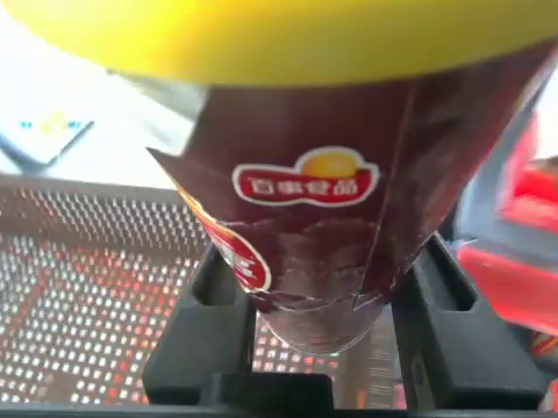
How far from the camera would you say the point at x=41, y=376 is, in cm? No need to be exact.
36 cm.

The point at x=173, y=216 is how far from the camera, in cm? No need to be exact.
39 cm.

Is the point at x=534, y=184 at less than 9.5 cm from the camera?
No.

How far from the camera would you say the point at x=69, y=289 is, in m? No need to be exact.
0.42 m.

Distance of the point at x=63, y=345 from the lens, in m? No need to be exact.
0.38 m.

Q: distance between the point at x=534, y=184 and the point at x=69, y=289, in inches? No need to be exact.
17 in.

